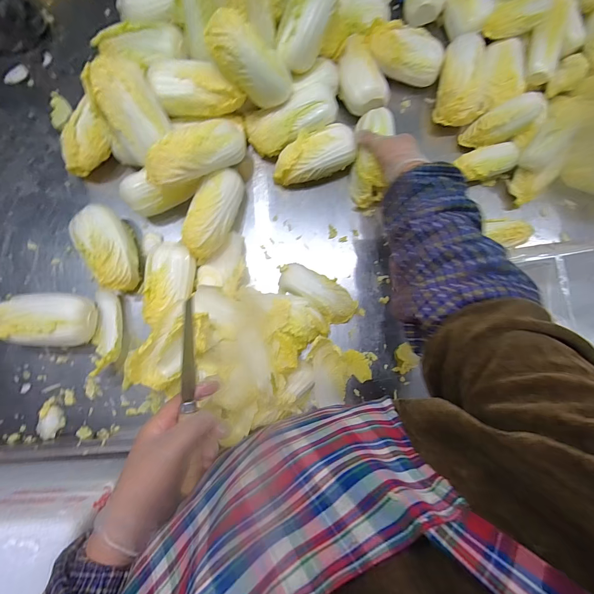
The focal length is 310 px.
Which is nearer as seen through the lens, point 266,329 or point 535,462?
point 535,462

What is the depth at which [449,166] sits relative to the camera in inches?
15.34

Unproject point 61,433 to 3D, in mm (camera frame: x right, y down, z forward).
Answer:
(-360, 209, 473)

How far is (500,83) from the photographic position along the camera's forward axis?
527 mm

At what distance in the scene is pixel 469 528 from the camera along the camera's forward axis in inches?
5.77

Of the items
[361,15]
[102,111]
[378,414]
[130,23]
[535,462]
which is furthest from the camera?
[361,15]

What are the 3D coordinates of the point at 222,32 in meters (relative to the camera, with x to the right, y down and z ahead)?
(-0.099, -0.352, 0.412)

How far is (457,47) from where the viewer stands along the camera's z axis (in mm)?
540

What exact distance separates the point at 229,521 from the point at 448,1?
0.857m

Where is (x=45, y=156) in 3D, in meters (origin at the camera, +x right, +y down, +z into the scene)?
(-0.454, -0.254, 0.559)

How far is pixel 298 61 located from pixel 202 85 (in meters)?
0.154

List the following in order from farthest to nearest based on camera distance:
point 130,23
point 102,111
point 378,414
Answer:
point 130,23 → point 102,111 → point 378,414

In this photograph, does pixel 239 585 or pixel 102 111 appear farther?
pixel 102 111

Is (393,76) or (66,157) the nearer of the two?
(66,157)

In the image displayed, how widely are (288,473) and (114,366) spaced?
0.408 meters

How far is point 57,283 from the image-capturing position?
1.695ft

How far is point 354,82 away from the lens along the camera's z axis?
0.526m

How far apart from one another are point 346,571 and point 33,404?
1.791ft

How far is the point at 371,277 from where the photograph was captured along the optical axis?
52.6 cm

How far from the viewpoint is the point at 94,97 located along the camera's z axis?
0.425 meters

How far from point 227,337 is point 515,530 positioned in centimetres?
36.8

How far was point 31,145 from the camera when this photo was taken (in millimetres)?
563

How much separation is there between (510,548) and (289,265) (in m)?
0.426
